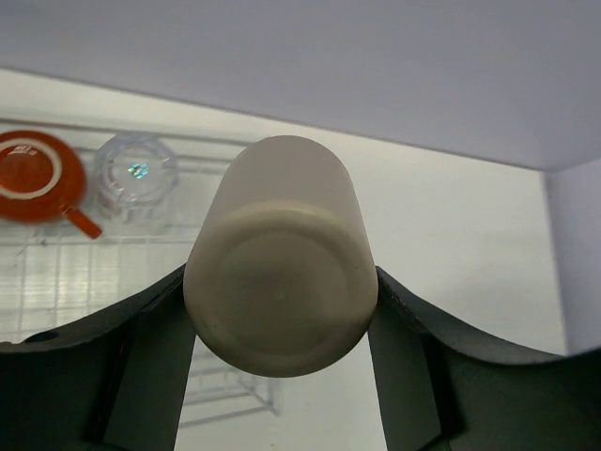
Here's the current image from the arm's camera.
**Question:** Range to the surface at (322, 165)? (in inches) Number only.
**Answer:** 5.2

**Question:** Range to the surface at (532, 100)? (in inches) Number only.
**Answer:** 18.7

**Question:** Range to the surface at (150, 178)? (in inches) Number only.
**Answer:** 12.0

**Question:** Range to the surface at (177, 366)? (in inches) Number only.
**Answer:** 4.5

**Question:** Range to the surface at (430, 400)? (in inches) Number only.
**Answer:** 2.9

**Question:** Range to the surface at (531, 14)? (in inches) Number only.
**Answer:** 12.9

**Question:** Let me know the depth of the surface at (333, 15). (in inches) Number only.
**Answer:** 12.8

